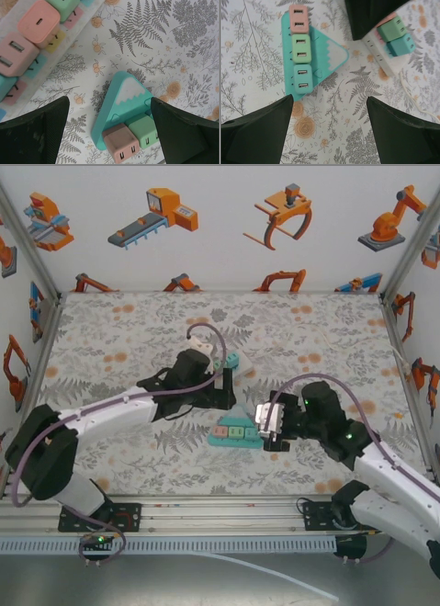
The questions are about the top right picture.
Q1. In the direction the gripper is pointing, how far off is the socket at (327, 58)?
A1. Around 4.0 inches forward.

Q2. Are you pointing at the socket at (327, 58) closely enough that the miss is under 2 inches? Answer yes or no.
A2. Yes

